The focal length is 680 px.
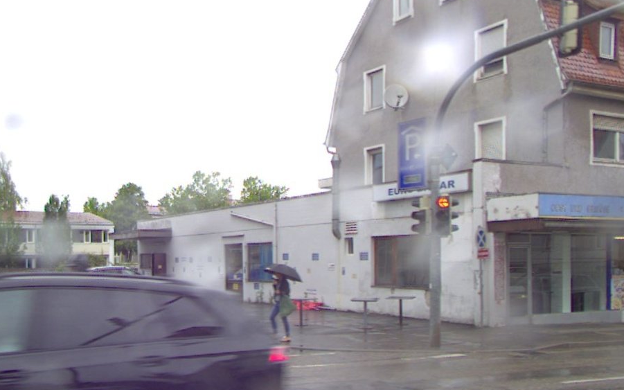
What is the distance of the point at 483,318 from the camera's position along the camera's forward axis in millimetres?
19207

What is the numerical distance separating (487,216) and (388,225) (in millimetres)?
3638

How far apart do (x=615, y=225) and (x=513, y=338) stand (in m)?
5.61

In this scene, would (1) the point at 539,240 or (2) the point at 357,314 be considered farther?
(2) the point at 357,314

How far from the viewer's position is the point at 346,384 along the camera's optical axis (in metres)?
22.8

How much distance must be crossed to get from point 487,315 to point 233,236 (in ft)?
44.4

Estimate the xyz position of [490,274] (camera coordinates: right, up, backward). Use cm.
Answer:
(461, -209, -1926)

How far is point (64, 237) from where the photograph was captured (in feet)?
248

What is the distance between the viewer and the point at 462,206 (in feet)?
65.3

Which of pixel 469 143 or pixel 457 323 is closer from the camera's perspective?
pixel 457 323

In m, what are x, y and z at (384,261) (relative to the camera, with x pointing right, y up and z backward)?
(2.51, -2.37, -25.75)

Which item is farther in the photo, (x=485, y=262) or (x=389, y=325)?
(x=485, y=262)

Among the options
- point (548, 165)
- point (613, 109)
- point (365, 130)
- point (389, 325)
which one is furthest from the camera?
point (365, 130)

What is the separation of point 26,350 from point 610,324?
18.4 meters

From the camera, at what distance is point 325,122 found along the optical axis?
29.3 m

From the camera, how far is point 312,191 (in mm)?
25404

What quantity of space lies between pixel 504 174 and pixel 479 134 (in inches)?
155

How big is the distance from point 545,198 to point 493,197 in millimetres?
1238

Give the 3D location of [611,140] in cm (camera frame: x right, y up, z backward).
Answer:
(883, 147, -2307)

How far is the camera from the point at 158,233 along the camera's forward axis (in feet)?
120

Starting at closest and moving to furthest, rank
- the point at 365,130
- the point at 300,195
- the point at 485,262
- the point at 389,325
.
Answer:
the point at 389,325 < the point at 485,262 < the point at 300,195 < the point at 365,130

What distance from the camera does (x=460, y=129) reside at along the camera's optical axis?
79.0 feet

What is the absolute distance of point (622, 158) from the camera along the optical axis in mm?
23329
